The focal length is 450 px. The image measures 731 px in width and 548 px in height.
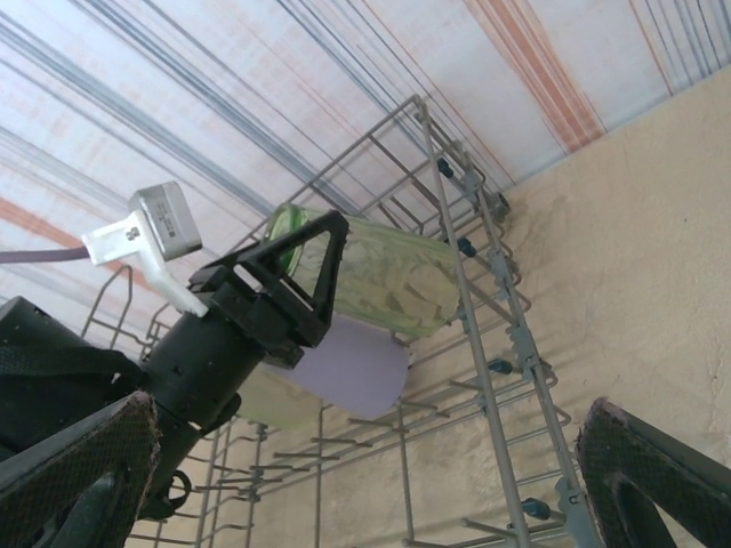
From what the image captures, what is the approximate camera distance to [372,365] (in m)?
0.395

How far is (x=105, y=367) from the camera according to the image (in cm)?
23.7

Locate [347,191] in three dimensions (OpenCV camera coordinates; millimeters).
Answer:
(-19, -99, 558)

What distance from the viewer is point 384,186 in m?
0.551

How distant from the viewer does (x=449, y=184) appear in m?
0.521

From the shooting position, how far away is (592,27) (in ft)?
1.317

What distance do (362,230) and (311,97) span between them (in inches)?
8.67

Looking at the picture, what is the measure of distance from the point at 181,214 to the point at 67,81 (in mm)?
334

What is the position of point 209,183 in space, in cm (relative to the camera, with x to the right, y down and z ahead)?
(-19.0, -10.9, 55.8)

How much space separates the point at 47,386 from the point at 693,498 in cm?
25.5

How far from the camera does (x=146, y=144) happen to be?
1.695 feet

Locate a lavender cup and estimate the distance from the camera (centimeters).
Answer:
[360,365], 38.5 centimeters

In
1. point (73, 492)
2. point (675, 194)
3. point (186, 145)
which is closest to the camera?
point (73, 492)

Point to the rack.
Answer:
(491,344)

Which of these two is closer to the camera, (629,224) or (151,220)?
(151,220)

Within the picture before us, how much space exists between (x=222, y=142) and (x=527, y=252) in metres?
0.355

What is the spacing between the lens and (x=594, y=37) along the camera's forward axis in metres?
0.407

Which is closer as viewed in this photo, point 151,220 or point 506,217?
point 151,220

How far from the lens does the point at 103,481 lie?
8.3 centimetres
